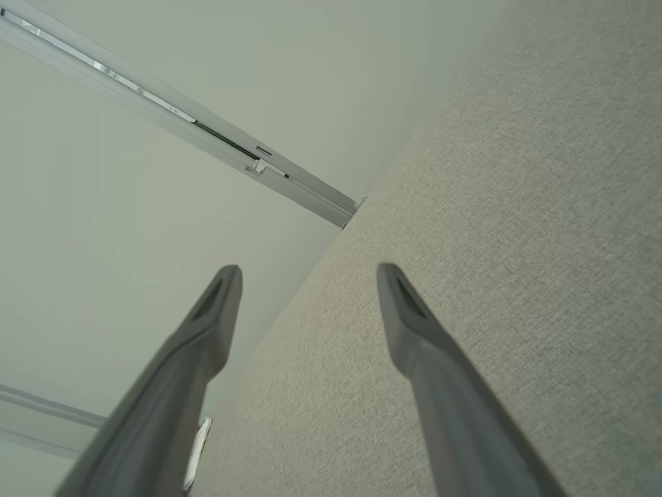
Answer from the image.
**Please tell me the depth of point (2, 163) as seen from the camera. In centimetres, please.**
64.3 cm

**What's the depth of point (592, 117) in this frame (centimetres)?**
21.7 cm

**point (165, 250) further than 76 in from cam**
no

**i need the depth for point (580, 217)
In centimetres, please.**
19.5 cm

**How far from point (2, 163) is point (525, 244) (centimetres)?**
93.8 cm

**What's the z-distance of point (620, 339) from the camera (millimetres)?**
156 mm

